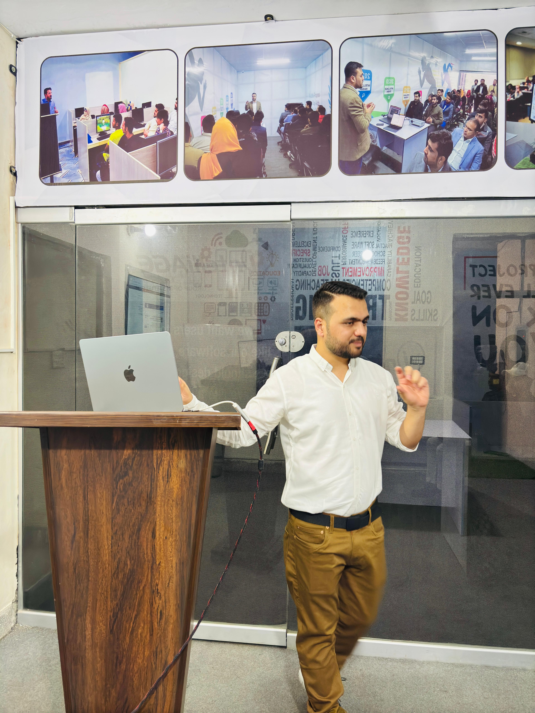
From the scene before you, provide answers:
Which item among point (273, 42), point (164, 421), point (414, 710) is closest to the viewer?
point (164, 421)

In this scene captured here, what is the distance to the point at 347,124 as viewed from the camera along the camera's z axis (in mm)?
2299

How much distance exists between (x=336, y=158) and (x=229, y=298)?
880 millimetres

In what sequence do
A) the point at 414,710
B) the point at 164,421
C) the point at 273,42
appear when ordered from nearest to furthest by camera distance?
1. the point at 164,421
2. the point at 414,710
3. the point at 273,42

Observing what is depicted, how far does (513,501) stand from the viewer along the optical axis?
2295 mm

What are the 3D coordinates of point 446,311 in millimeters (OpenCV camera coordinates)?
(889, -222, 2314)

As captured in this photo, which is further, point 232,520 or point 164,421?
point 232,520

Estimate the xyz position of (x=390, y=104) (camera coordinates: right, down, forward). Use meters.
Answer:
(0.60, -1.23, 2.28)

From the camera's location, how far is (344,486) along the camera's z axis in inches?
70.8

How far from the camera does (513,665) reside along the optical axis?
89.0 inches

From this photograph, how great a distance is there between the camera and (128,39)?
2.41 meters

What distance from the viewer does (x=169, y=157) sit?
7.92 ft

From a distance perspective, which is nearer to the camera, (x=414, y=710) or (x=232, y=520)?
(x=414, y=710)

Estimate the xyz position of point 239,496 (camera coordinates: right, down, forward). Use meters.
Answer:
(-0.14, 0.74, 2.45)

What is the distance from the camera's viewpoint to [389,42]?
2.25 meters

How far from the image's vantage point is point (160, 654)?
113 centimetres

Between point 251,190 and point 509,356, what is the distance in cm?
153

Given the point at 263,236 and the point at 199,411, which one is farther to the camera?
the point at 263,236

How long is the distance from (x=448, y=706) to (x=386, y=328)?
1.69 m

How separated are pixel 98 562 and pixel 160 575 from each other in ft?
0.53

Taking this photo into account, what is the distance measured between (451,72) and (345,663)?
2892 mm

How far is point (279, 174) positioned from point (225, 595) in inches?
86.4

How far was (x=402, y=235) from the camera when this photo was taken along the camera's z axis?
2.32 metres
